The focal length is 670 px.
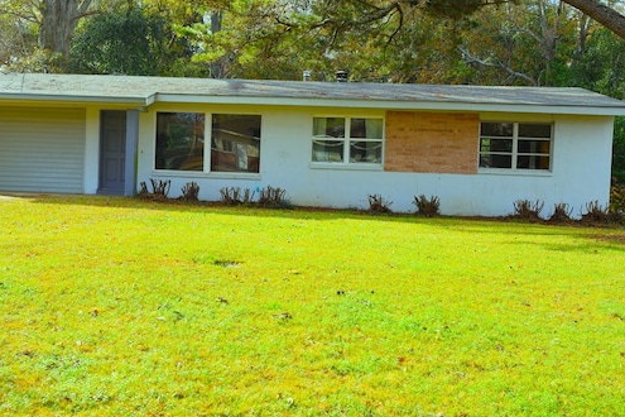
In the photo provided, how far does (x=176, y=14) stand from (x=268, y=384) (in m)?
26.2

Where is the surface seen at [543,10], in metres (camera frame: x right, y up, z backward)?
(10.21, 8.74, -29.84)

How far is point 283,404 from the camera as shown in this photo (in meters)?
4.05

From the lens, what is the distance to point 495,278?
781cm

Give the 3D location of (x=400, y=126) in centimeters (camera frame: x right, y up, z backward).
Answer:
(217, 200, -1655)

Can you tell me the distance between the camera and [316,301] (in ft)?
20.3

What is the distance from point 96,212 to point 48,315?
7236 millimetres

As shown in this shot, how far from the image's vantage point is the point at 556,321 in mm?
6017

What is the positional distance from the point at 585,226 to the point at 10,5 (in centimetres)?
2725

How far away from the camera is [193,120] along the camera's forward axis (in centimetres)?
1672

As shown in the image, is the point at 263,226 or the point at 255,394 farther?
the point at 263,226

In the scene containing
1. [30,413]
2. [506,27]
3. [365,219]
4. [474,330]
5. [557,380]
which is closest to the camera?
[30,413]

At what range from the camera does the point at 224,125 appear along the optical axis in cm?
1674

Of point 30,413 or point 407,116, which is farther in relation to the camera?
point 407,116

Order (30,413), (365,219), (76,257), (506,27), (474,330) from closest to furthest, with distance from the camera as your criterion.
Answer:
(30,413)
(474,330)
(76,257)
(365,219)
(506,27)

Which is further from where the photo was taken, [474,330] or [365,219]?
[365,219]

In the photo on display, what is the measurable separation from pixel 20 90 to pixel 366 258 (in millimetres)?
11065

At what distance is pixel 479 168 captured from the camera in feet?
54.6

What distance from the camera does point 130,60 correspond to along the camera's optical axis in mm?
27592

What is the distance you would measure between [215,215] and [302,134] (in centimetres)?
432

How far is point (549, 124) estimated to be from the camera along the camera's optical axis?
16667mm

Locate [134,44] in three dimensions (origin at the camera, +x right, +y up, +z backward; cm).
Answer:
(-743, 683, -2767)

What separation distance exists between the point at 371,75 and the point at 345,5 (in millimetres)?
14512
